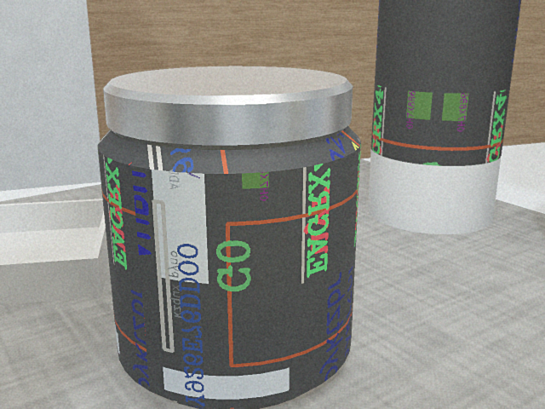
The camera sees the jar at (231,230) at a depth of 16.4 cm.
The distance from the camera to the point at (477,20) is 29.9 cm.
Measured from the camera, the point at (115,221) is 18.1 cm away.
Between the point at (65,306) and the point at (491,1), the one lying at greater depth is the point at (491,1).
